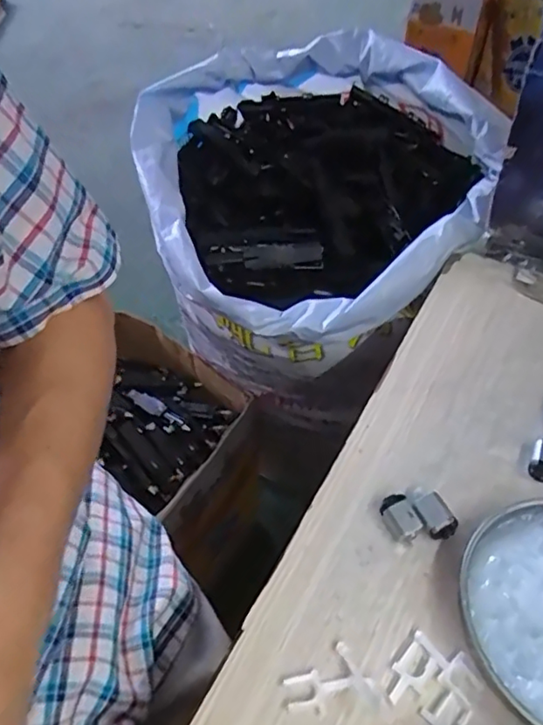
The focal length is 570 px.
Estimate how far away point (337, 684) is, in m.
0.29
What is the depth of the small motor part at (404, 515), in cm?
36.4
